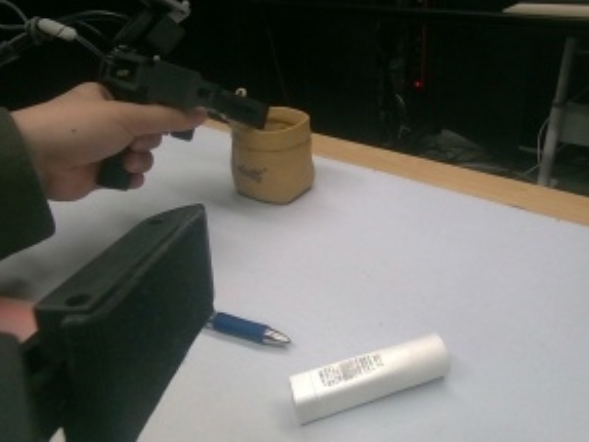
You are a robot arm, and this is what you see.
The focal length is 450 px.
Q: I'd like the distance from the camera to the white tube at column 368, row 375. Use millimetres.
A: 241 mm
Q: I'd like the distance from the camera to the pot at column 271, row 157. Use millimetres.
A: 421 mm
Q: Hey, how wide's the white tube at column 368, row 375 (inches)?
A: 0.9 in
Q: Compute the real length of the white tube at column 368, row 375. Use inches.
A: 3.5 in
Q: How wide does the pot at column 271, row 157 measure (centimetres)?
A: 7.9 cm
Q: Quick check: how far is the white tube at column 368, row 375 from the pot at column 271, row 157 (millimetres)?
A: 240 mm
